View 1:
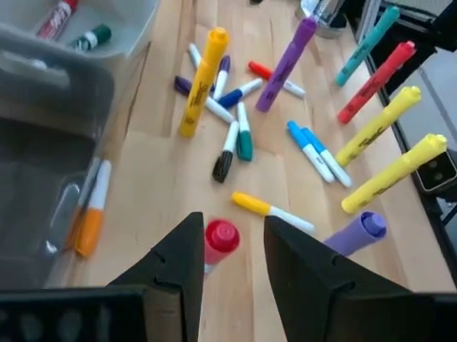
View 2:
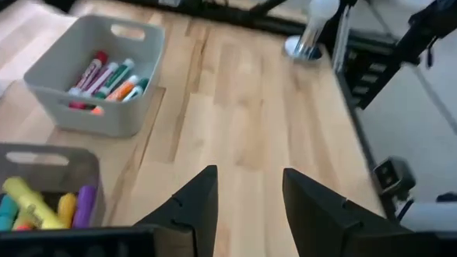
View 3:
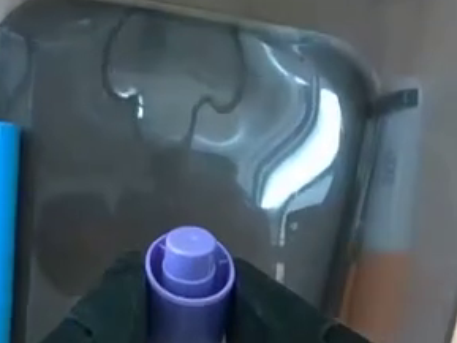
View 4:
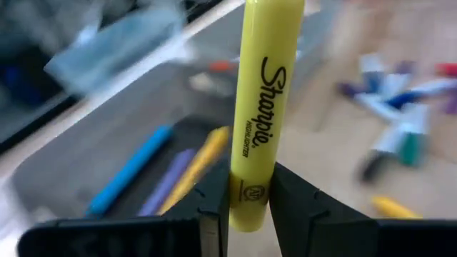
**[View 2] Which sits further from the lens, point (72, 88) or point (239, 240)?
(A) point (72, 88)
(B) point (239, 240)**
A

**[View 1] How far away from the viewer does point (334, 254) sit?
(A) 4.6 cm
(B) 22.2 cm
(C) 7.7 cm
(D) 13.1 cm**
C

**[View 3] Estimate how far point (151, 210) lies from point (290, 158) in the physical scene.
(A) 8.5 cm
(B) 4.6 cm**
B

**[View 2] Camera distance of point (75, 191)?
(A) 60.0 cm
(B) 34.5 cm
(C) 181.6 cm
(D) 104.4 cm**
B

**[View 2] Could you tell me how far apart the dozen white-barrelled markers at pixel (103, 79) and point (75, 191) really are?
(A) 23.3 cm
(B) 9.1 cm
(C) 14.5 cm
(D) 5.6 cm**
A

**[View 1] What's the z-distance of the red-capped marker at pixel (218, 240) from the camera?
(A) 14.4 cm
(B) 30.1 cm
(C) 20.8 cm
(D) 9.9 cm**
A

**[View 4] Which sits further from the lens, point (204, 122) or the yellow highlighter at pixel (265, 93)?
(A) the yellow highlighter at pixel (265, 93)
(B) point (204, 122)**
B

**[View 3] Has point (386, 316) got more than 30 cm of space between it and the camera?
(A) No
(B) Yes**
A

